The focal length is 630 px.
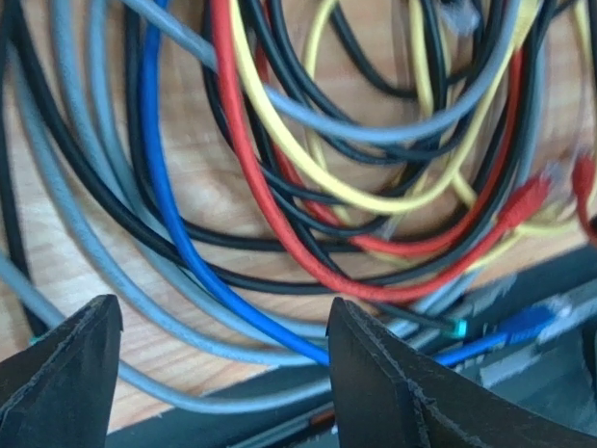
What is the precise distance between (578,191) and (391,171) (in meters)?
0.145

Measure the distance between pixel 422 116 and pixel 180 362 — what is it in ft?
0.542

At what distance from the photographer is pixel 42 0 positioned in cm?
21.1

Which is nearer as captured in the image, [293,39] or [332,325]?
[332,325]

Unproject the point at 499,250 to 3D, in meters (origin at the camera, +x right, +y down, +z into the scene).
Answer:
(0.104, 0.014, 0.342)

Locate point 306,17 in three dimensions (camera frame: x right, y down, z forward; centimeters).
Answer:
(0.3, -9.0, 27.7)

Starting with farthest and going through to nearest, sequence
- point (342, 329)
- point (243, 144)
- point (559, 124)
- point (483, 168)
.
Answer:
point (559, 124) → point (483, 168) → point (243, 144) → point (342, 329)

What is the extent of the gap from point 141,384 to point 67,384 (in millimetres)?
141

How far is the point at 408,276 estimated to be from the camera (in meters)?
0.304

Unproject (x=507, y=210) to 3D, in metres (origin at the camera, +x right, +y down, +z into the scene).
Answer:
(0.105, -0.007, 0.334)

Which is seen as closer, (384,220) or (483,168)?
(384,220)

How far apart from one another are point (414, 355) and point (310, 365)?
0.628 ft

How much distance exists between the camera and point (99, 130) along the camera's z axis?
22.2cm

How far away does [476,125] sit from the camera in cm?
31.5

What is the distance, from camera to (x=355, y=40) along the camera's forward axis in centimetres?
29.1

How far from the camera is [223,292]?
237 mm

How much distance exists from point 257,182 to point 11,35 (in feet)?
0.317

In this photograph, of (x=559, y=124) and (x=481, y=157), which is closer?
(x=481, y=157)

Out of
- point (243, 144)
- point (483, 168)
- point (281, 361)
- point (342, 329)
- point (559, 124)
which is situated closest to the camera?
point (342, 329)

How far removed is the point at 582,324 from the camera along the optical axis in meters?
0.425

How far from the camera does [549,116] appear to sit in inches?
15.42

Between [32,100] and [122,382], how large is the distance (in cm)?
11.1

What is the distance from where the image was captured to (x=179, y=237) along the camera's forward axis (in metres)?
0.224
